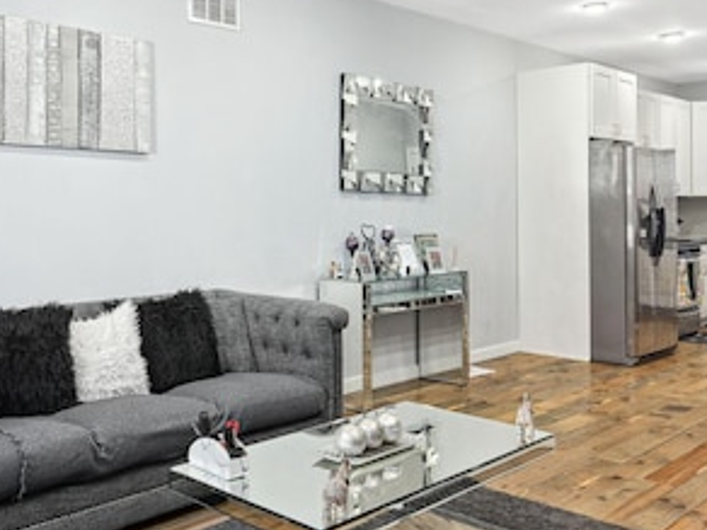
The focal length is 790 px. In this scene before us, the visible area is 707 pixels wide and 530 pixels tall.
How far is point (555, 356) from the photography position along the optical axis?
22.5ft

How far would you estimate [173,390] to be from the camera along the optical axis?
11.4 ft

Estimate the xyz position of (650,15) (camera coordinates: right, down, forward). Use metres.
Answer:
(2.15, -1.86, 6.23)

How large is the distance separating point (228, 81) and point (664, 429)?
306 cm

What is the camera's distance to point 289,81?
15.7 feet

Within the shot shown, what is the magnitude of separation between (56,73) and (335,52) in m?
2.13

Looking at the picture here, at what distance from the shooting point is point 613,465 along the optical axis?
406 cm

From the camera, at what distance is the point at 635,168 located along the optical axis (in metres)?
6.64

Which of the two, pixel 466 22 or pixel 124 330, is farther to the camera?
pixel 466 22

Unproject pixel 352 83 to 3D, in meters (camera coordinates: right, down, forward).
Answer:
(-0.02, -1.20, 5.21)

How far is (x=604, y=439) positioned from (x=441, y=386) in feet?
4.42

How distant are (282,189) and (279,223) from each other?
207 millimetres

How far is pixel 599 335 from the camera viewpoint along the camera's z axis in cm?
669

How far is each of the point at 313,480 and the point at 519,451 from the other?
2.48 ft

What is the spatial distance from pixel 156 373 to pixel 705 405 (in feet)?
11.6

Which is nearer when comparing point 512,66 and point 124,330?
point 124,330

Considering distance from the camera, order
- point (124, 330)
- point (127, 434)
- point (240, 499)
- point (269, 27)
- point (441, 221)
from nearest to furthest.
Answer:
1. point (240, 499)
2. point (127, 434)
3. point (124, 330)
4. point (269, 27)
5. point (441, 221)

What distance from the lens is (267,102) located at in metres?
4.63

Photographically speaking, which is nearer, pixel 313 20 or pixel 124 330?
pixel 124 330

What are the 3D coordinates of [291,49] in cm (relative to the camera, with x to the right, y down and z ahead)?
(-39, -132, 479)

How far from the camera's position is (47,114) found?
3.45m

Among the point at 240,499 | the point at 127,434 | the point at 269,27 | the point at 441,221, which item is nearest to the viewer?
the point at 240,499

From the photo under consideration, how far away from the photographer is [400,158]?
5691 millimetres
